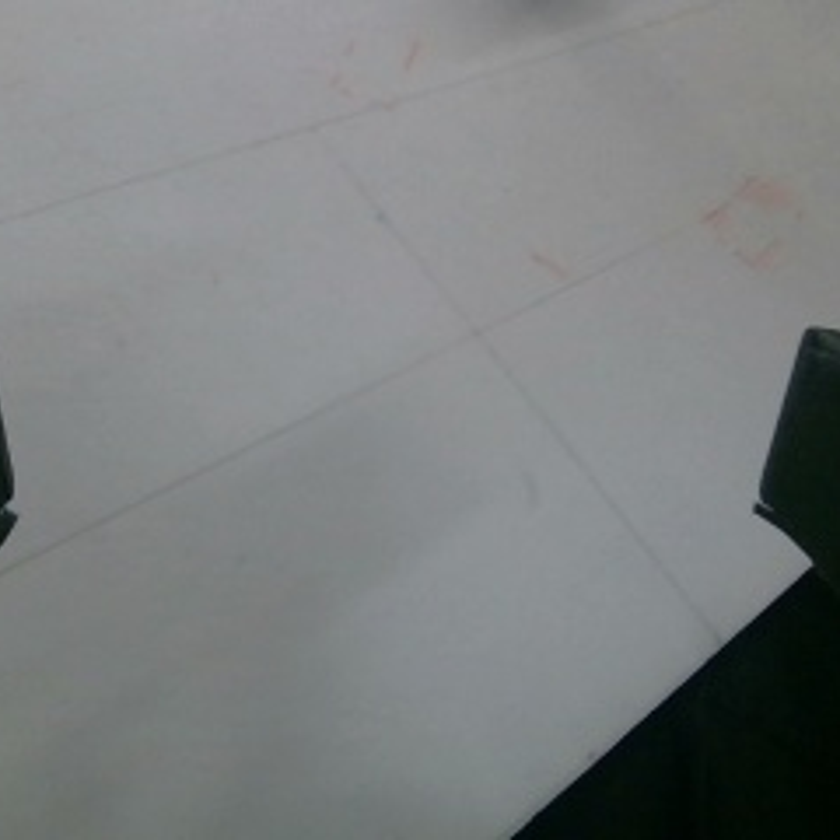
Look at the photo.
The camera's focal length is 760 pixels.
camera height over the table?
It's 17.7cm up.

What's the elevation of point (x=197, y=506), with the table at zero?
Its height is 0.0cm.

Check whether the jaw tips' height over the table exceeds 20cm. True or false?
False.

